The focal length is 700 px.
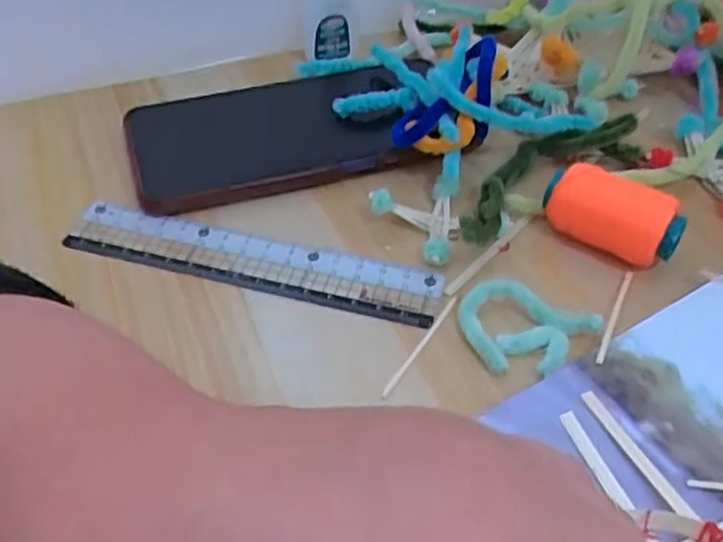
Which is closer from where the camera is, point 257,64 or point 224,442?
point 224,442

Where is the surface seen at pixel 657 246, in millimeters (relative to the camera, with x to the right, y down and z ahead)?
(115, -9, 272)

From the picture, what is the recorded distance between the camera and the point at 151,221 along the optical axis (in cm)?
30.4

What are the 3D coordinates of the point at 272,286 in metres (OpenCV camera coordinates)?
(-0.035, 0.006, 0.278)

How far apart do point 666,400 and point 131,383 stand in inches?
6.85

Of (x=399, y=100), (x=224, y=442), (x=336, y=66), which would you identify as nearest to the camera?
(x=224, y=442)

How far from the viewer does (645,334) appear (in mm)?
256

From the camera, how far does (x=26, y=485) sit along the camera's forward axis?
0.463 ft

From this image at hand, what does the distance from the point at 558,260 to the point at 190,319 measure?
0.503 ft

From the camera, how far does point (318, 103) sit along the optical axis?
389 millimetres

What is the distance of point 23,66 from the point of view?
0.438 m

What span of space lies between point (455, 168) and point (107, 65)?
0.873 ft

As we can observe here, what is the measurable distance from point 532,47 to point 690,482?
265 mm

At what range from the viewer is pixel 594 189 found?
0.283 m

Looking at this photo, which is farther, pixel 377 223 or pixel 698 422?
pixel 377 223

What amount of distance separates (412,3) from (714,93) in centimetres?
17.6

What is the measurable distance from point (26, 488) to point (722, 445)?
20.2 centimetres

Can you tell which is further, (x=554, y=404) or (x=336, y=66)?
(x=336, y=66)

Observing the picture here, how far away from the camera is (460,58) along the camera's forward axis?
361 millimetres

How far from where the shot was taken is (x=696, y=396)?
23.7cm

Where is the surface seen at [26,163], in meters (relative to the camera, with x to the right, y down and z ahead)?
(-0.161, -0.052, 0.337)

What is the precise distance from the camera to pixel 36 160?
33.4 centimetres

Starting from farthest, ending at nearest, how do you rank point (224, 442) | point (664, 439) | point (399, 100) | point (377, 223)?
1. point (399, 100)
2. point (377, 223)
3. point (664, 439)
4. point (224, 442)
